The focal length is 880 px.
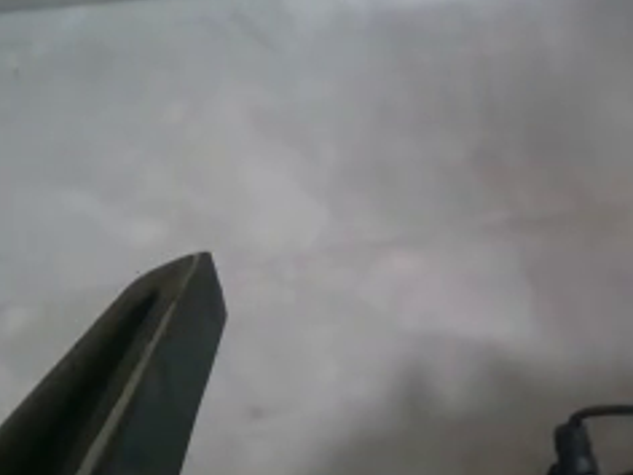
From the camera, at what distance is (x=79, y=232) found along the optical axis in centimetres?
80.5

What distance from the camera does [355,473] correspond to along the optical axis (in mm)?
753

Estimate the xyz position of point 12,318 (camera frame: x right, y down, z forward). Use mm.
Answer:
(-252, 70, 782)

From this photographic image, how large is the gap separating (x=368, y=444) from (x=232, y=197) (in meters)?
0.254

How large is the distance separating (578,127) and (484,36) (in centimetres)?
12.9

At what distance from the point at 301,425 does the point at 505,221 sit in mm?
267

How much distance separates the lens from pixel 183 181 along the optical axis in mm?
821

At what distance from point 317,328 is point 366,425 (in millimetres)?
96

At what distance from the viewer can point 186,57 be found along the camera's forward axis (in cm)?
85.2

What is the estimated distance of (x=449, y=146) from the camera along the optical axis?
2.742 feet

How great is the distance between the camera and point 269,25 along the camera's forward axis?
0.863m

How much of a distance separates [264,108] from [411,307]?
9.03 inches

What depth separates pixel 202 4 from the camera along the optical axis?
2.845ft

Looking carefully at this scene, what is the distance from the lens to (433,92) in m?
0.850

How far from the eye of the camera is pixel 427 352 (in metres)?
0.781

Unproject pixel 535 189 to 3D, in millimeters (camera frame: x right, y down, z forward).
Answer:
(208, -47, 824)

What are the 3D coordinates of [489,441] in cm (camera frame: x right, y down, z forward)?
(15.3, 18.3, 75.9)

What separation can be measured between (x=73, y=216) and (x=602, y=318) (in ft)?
1.582
